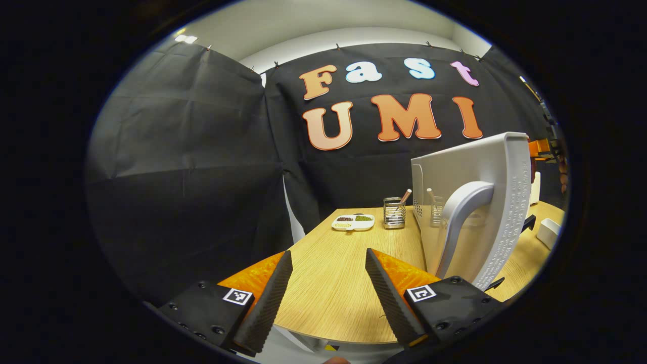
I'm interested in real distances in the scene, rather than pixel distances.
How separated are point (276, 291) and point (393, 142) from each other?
2.818 ft

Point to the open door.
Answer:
(480,202)

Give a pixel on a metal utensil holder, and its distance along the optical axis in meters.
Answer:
[394, 212], 0.542 meters

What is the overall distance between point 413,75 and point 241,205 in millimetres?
1296

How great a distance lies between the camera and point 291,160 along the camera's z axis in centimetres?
104.7

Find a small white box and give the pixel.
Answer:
[548, 232]

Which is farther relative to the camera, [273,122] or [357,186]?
[273,122]

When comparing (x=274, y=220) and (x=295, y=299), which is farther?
(x=274, y=220)

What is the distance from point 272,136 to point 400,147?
821 millimetres

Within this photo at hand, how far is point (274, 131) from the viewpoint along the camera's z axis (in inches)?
40.20

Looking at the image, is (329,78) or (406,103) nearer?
(406,103)

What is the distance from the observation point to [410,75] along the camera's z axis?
0.659 meters

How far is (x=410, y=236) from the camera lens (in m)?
0.437

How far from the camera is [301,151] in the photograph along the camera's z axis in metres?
1.020

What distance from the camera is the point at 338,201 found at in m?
0.973

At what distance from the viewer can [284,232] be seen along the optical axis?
1.023 meters

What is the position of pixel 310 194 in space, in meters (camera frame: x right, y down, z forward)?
(-0.092, 0.082, 1.115)

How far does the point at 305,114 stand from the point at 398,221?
861 millimetres

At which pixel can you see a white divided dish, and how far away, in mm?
(353, 221), 642 mm

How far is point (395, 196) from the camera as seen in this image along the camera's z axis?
844 mm

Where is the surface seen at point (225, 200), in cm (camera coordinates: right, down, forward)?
(-44.9, 8.5, 63.3)
